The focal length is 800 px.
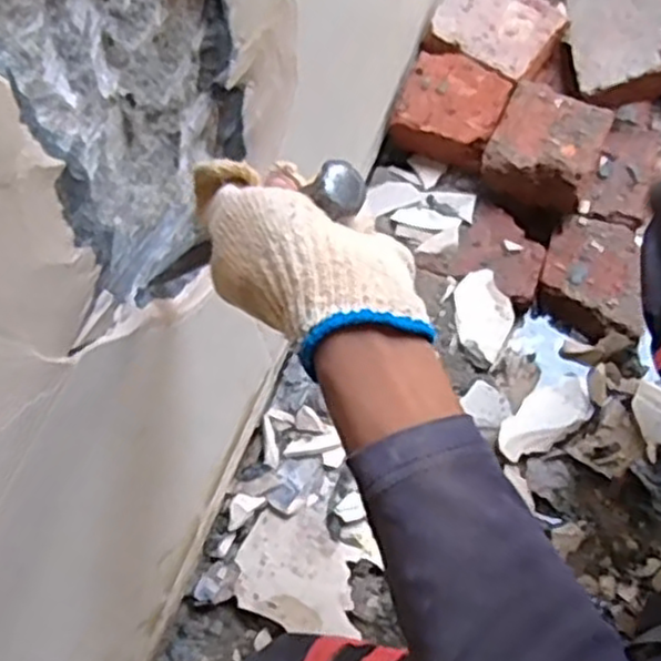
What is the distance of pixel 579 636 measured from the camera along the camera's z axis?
0.30m

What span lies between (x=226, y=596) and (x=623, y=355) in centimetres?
42.0

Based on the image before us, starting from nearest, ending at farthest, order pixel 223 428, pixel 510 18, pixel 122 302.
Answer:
pixel 122 302 < pixel 223 428 < pixel 510 18

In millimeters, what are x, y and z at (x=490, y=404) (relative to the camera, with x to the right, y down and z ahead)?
(147, 67, 726)

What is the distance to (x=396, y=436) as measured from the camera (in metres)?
0.32

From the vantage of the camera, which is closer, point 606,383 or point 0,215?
point 0,215

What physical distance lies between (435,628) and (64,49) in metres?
0.28

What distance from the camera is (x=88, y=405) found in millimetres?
432

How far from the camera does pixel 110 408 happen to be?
17.89 inches

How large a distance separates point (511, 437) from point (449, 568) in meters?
0.43

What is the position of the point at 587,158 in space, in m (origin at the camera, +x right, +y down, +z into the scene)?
(0.246, -0.165, 0.753)

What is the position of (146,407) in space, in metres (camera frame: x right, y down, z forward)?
(-0.110, 0.046, 0.496)

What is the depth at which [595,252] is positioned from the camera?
77.3 cm

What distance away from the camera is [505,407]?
2.388 ft

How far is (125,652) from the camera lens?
0.58 meters

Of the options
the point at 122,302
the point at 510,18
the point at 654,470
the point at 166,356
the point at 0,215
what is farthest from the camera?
the point at 510,18

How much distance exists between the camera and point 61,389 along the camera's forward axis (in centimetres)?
39.6

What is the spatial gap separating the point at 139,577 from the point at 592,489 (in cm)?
39.9

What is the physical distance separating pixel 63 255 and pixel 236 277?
0.08 m

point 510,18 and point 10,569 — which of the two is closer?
point 10,569

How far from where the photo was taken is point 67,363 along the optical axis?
391mm

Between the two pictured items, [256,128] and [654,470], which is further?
[654,470]

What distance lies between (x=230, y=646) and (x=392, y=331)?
460mm
